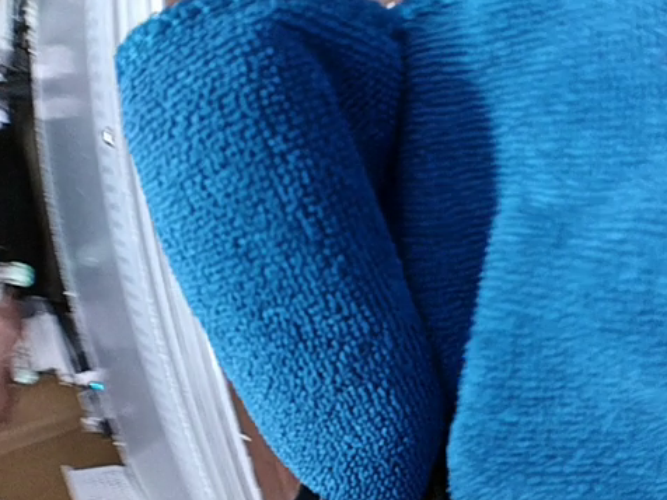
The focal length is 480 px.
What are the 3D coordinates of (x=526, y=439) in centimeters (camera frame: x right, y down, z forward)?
(2.7, 2.7, 6.0)

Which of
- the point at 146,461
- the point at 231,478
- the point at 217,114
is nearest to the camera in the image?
the point at 217,114

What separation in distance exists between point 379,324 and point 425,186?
0.022m

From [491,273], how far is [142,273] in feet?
0.729

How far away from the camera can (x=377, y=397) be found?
0.216 ft

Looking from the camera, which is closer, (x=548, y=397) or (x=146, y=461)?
(x=548, y=397)

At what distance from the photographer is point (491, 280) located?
6.7 cm

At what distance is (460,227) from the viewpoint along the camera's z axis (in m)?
0.069

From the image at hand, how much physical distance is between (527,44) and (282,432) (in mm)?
68

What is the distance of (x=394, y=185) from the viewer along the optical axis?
0.074m

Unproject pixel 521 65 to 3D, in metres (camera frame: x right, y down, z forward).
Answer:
(0.026, -0.025, 0.058)

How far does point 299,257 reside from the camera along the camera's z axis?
2.41 inches

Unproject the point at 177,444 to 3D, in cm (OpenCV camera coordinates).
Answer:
(-11.3, 14.0, 31.0)

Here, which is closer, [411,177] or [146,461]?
[411,177]

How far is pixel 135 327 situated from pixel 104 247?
2.56 inches

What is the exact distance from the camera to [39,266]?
0.790 metres

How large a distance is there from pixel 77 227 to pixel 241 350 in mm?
415

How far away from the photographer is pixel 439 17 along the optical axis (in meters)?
0.064

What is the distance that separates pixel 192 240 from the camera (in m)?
0.063

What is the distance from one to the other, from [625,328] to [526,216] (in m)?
0.021

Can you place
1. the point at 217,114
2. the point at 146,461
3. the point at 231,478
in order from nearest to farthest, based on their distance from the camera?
the point at 217,114 < the point at 231,478 < the point at 146,461

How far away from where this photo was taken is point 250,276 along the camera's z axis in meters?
0.063

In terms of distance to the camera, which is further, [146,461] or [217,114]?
[146,461]
